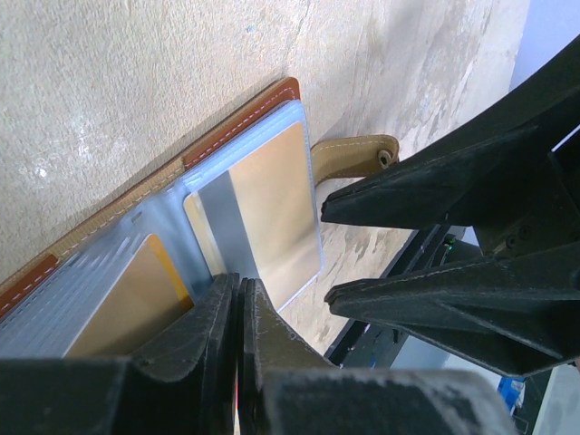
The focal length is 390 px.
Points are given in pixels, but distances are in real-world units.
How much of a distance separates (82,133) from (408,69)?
0.207 metres

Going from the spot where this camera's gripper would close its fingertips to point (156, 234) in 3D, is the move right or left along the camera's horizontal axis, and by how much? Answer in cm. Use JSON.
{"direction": "left", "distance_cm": 2.0}

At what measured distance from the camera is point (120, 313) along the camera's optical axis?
10.0 centimetres

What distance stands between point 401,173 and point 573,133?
0.073 m

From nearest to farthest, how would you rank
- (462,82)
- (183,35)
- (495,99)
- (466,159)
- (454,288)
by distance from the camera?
1. (183,35)
2. (454,288)
3. (466,159)
4. (462,82)
5. (495,99)

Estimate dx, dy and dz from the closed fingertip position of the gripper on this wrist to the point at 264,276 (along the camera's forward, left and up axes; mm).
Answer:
(18, -8, 0)

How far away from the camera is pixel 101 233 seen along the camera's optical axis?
10.0 centimetres

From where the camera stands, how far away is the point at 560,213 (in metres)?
0.156

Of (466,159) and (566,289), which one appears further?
(466,159)

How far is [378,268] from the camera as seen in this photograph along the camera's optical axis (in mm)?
322

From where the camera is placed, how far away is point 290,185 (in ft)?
0.512

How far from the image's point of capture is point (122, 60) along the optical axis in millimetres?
95

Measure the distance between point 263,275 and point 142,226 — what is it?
2.67 inches

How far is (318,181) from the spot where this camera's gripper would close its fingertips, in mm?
66

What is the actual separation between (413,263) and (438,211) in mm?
225

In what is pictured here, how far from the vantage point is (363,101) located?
0.208m

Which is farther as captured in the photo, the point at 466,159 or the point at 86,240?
the point at 466,159

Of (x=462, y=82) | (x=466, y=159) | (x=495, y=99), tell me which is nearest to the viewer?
(x=466, y=159)

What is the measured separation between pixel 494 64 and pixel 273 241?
381 millimetres

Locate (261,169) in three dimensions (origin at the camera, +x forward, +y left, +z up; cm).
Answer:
(14.0, 1.0, 1.7)

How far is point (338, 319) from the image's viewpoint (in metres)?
0.283

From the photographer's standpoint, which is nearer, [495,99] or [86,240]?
[86,240]

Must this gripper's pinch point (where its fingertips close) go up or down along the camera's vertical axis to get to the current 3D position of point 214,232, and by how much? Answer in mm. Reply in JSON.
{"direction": "up", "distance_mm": 20}

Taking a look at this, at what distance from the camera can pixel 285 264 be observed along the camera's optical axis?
0.175 meters

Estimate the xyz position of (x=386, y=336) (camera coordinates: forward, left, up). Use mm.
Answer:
(387, -94, -117)

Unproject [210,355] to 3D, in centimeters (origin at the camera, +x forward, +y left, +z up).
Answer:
(7.7, 1.6, -2.8)
